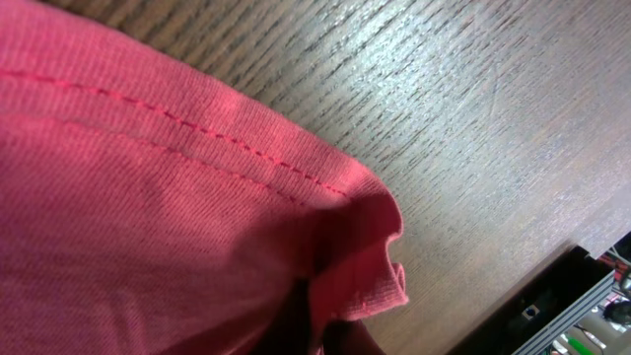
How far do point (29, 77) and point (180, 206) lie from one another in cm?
3.2

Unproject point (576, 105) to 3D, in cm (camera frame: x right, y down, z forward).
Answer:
(9.1, -2.5, 10.9)

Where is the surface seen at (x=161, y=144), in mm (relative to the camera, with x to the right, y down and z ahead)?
(-28, -6, 58)

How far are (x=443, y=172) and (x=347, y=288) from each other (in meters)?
0.046

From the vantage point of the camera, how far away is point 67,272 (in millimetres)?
64

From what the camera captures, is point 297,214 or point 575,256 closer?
point 297,214

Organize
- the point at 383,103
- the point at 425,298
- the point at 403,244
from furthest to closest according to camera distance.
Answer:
the point at 425,298 → the point at 403,244 → the point at 383,103

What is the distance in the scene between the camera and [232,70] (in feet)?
0.185

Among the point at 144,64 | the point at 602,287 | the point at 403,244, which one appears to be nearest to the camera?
the point at 144,64

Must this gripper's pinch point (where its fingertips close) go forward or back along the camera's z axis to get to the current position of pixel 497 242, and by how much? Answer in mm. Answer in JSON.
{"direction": "forward", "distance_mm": 46}

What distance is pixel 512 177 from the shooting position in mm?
117

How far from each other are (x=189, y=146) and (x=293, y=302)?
4.2cm

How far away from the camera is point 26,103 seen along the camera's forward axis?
0.047m

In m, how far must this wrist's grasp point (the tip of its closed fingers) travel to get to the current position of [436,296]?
0.077

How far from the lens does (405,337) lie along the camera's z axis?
154 mm

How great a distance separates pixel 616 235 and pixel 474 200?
0.619 feet

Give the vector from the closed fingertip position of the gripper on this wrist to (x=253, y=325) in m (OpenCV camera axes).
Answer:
(-0.018, 0.010, 0.001)

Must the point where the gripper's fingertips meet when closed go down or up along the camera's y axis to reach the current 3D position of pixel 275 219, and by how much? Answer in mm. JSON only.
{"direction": "up", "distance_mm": 24}

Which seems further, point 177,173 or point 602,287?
point 602,287

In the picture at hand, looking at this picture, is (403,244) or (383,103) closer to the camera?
(383,103)

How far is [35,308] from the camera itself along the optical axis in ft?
0.212

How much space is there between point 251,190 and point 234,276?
2.8 centimetres

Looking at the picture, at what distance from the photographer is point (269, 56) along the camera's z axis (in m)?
0.058

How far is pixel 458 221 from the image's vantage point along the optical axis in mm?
117

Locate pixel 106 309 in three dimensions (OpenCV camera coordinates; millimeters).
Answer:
(-48, 31, 73)

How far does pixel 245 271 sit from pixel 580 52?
11.6 centimetres

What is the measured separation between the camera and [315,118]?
0.069m
